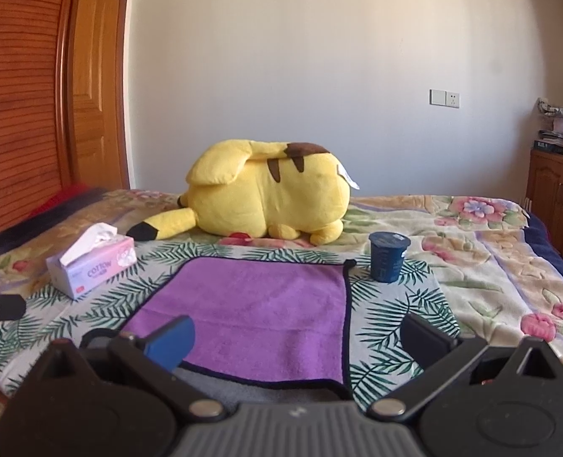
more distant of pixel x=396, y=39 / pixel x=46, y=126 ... Pixel x=396, y=39.
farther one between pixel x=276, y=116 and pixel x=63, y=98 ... Pixel x=276, y=116.
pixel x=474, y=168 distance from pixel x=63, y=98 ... 6 ft.
